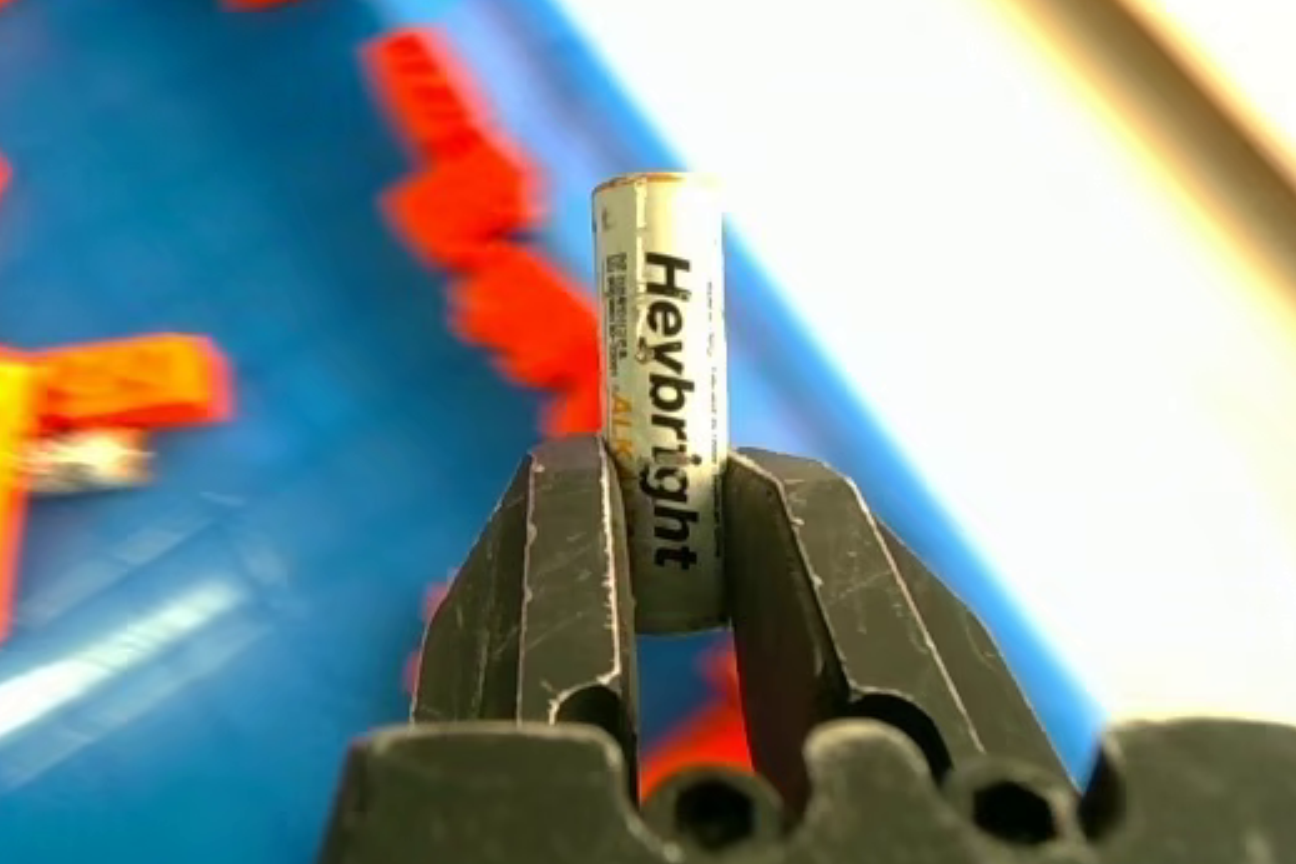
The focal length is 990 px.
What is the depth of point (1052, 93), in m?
0.26
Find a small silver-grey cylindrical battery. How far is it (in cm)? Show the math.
Location: (652, 220)
Edge pixels: (655, 173), (672, 632)
Span in pixels = sqrt((672 - 655)**2 + (632 - 173)**2) = 459 px
Physical span ~ 4.6 cm
Distance = focal length * physical span / span in pixels = 990 * 4.6 / 459 = 9.9 cm
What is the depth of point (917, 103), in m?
0.26
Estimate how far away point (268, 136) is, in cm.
23.9
